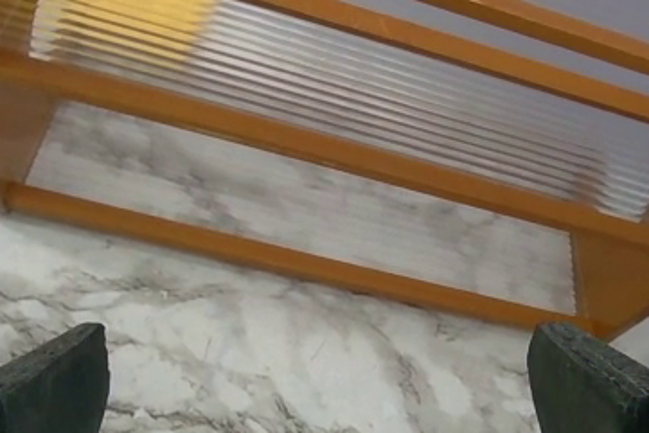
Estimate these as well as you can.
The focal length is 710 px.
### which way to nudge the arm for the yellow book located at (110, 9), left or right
Left

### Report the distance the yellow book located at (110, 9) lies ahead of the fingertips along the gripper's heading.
333 mm

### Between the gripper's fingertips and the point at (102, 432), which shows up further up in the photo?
The gripper's fingertips

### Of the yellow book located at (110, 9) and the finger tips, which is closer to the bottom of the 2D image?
The finger tips

